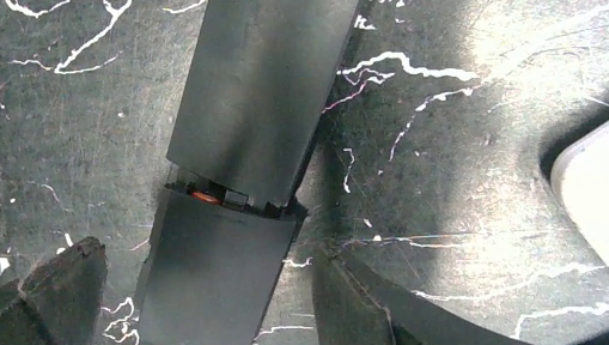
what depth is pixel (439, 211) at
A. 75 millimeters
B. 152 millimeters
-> B.
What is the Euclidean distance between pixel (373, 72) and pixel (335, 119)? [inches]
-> 0.6 inches
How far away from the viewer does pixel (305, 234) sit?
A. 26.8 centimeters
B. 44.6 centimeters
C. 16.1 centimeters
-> C.
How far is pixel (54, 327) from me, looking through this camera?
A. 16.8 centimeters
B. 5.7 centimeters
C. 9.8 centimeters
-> C.
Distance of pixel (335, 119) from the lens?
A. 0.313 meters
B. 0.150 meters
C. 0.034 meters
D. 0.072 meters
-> B.
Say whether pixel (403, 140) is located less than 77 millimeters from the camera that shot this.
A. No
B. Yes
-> A.
